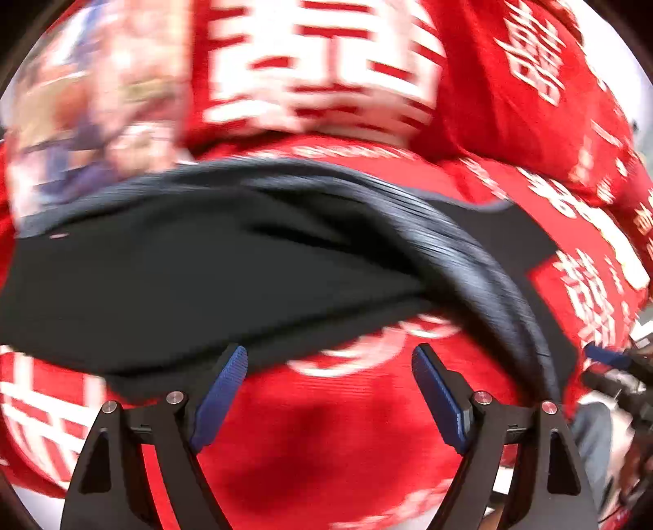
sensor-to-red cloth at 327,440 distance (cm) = 15.7
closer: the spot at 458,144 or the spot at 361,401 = spot at 361,401
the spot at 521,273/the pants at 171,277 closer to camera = pants at 171,277
